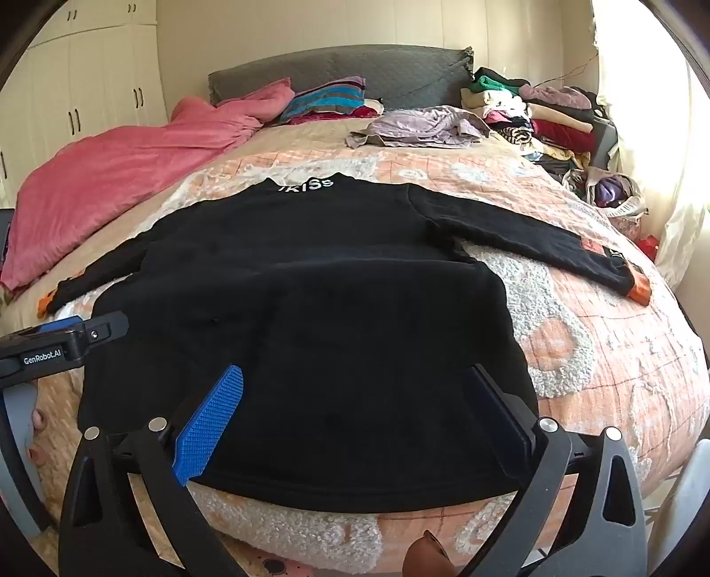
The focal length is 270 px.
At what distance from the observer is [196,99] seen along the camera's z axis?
123.1cm

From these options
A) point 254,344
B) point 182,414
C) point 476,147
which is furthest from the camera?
point 476,147

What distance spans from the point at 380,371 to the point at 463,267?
118 mm

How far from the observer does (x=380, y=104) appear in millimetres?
1675

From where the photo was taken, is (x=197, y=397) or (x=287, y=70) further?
(x=287, y=70)

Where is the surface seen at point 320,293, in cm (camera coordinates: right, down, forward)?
(-2.7, 0.2, 22.2)

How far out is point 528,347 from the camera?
0.620ft

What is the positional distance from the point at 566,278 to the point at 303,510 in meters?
0.341

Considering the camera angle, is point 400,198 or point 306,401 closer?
point 306,401

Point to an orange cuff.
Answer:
(639, 290)

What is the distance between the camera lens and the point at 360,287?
0.223 metres

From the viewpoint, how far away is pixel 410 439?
145 mm

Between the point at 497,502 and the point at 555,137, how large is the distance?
1.984m

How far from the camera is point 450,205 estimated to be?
383 mm

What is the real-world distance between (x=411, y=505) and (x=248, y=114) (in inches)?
76.12

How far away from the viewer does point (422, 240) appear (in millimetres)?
307

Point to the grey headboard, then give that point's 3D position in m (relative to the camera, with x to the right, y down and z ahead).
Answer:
[400, 71], at (0.362, -1.693, 1.586)

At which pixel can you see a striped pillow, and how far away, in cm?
(328,99), 153.5 cm

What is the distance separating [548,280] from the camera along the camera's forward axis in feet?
0.798

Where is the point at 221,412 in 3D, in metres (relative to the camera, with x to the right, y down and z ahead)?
(-0.050, 0.047, 0.087)

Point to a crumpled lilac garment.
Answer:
(422,125)
